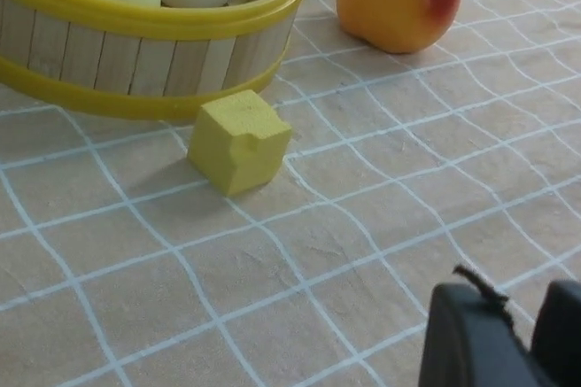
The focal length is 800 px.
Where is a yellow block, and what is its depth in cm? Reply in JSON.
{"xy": [242, 135], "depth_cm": 38.3}
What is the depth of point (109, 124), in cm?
41.8
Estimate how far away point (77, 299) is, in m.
0.322
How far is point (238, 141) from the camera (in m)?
0.384
